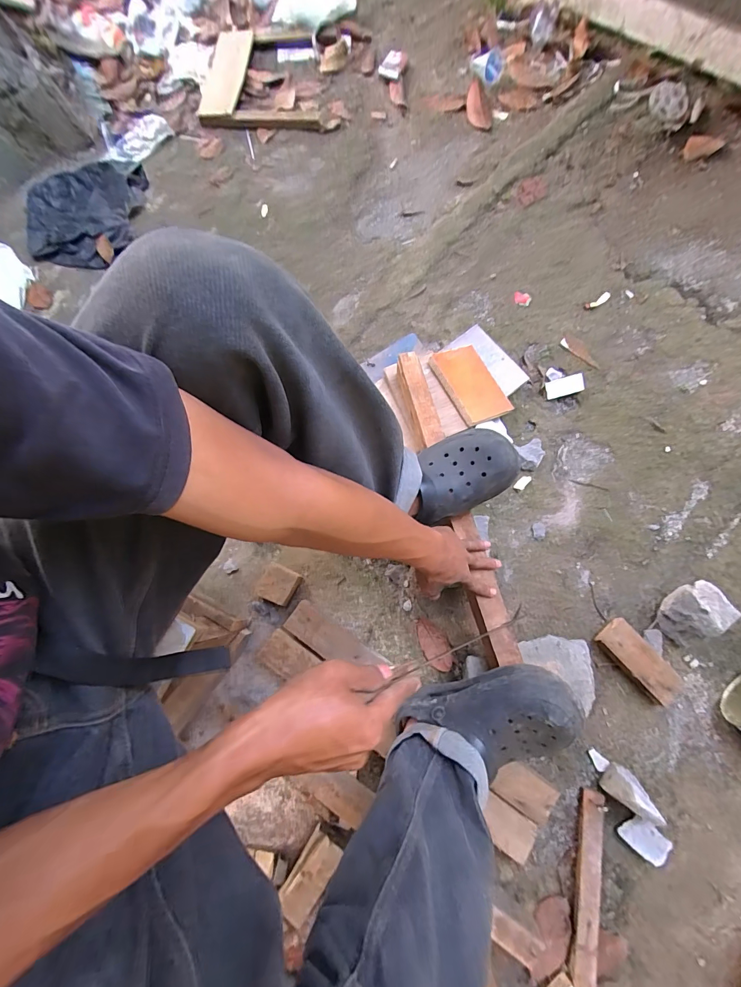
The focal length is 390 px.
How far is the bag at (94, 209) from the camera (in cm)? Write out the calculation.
Opposite edges: (26, 206), (143, 206)
True size ≈ 31.4 cm
Size in pixels = 143 − 26 = 117 px
Distance from the camera = focal length × true size / size in pixels = 390 × 31.4 / 117 = 104.7 cm
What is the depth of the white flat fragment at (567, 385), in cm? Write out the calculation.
Opposite edges: (545, 391), (584, 381)
True size ≈ 8.4 cm
Size in pixels = √((584 − 545)² + (391 − 381)²) = 40 px
Distance from the camera = focal length × true size / size in pixels = 390 × 8.4 / 40 = 81.9 cm
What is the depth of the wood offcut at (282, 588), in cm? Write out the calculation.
Opposite edges: (286, 567), (269, 603)
True size ≈ 7.6 cm
Size in pixels = √((286 − 269)² + (603 − 567)²) = 40 px
Distance from the camera = focal length × true size / size in pixels = 390 × 7.6 / 40 = 74.1 cm
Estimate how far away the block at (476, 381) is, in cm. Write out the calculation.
Opposite edges: (445, 350), (491, 420)
True size ≈ 16.9 cm
Size in pixels = √((491 − 445)² + (420 − 350)²) = 84 px
Distance from the camera = focal length × true size / size in pixels = 390 × 16.9 / 84 = 78.5 cm
